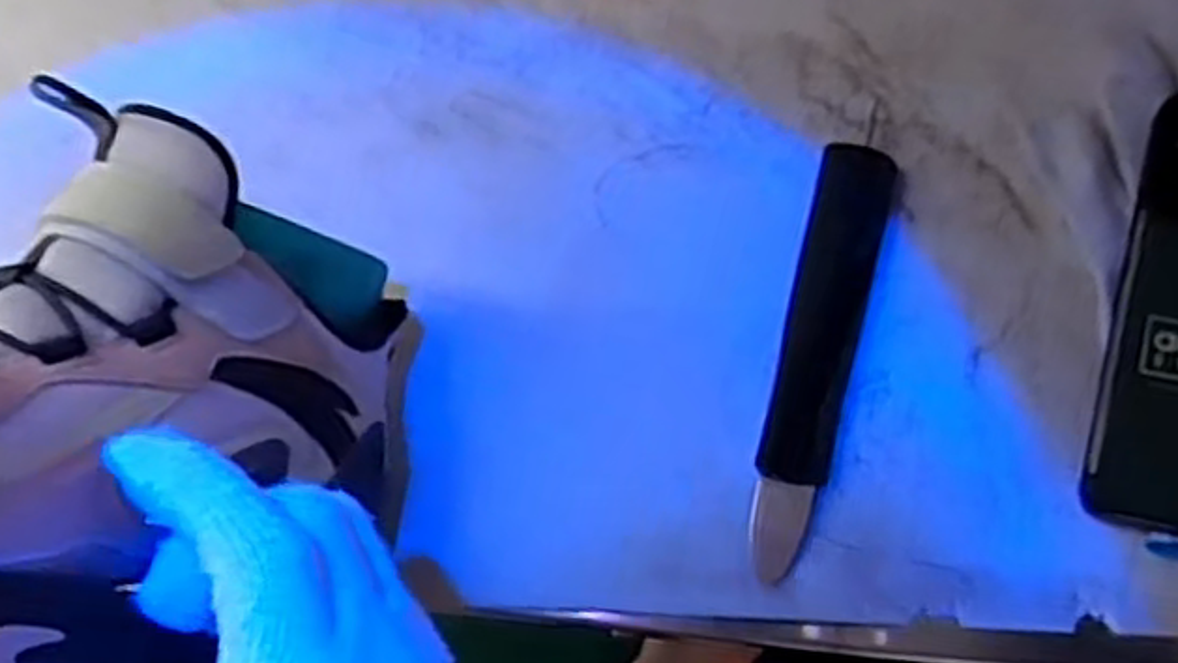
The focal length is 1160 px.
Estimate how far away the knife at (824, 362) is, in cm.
43.5
